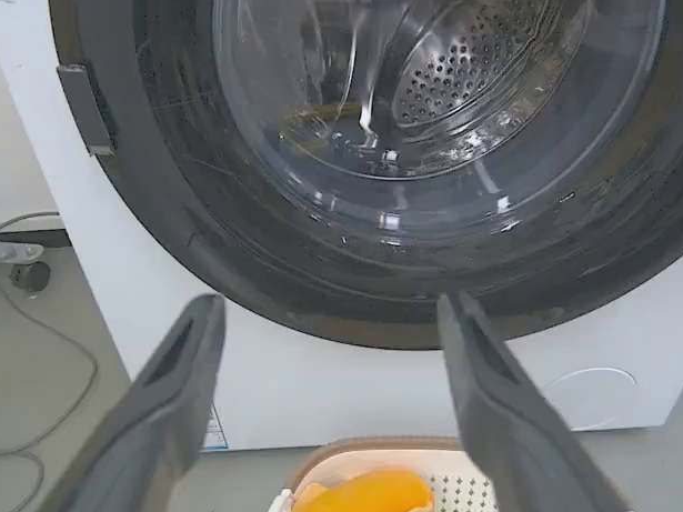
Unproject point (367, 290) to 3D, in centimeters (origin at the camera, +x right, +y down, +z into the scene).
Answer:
(2.0, 3.0, 46.6)

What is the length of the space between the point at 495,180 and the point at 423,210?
66mm

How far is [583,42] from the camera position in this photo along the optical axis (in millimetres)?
418

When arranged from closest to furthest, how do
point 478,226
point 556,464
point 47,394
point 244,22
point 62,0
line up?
point 556,464
point 62,0
point 244,22
point 478,226
point 47,394

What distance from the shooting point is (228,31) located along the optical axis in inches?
15.21

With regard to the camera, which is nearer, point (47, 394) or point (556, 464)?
point (556, 464)

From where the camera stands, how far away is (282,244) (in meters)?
0.442

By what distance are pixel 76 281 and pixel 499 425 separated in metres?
1.070

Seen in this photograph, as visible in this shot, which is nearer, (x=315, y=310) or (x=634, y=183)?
(x=634, y=183)

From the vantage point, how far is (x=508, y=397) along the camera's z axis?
0.069 m

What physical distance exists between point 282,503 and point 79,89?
0.354 metres

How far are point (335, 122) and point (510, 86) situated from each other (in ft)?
0.475

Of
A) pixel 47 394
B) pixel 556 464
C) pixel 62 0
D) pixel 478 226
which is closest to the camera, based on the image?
pixel 556 464

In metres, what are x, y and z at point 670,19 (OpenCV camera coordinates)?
(0.219, -0.159, 0.360)

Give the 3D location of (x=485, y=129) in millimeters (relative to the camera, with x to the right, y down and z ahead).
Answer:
(120, -106, 461)

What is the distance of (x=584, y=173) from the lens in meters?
0.423

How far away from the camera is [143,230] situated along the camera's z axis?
461 millimetres

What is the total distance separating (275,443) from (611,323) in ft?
1.295

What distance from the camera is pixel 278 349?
54.5 cm

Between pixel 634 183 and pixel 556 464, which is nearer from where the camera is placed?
pixel 556 464

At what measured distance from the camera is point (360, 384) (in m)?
0.579

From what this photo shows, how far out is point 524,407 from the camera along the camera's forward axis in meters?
0.067

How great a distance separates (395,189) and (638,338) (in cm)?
30.0
